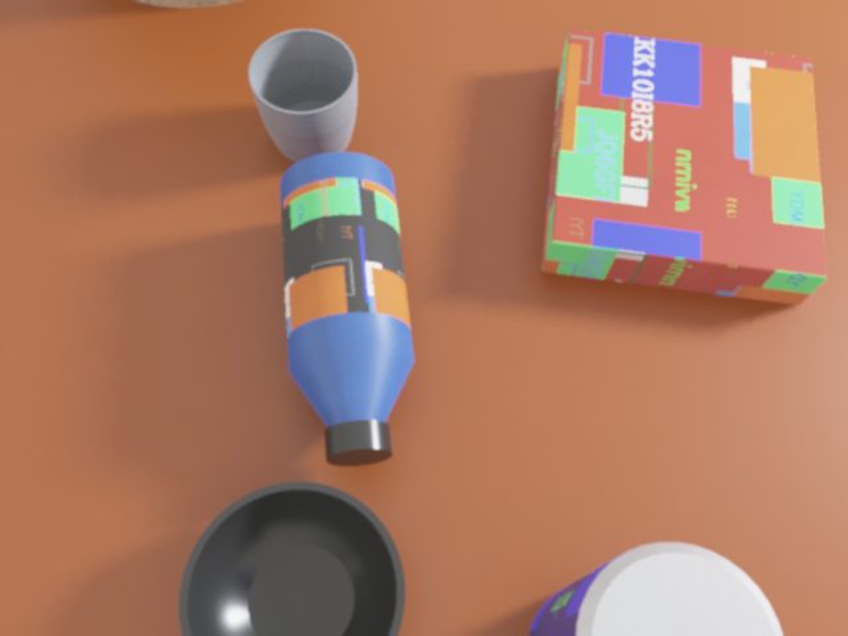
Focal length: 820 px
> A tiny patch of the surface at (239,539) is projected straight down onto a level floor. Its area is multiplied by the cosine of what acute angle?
52°
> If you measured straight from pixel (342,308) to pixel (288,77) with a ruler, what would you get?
16.7 centimetres
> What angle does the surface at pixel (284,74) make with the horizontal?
84°
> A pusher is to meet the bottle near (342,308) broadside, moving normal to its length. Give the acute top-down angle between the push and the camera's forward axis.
84°
